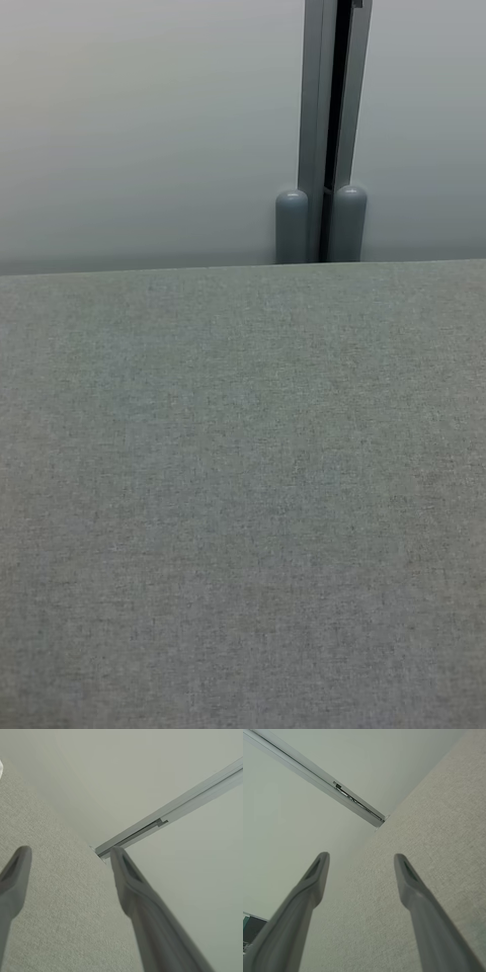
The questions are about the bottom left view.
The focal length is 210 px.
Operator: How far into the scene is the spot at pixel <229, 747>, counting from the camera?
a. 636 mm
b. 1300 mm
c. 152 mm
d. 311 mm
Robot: a. 636 mm
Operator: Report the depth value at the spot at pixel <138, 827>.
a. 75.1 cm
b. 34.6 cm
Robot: a. 75.1 cm
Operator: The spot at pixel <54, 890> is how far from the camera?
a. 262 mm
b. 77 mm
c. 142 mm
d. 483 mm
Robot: a. 262 mm
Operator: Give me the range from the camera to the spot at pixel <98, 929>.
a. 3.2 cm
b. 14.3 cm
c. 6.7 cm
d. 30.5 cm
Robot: d. 30.5 cm
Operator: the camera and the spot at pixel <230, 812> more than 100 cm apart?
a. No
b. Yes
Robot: a. No
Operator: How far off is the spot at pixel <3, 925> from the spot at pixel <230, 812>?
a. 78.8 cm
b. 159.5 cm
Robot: a. 78.8 cm
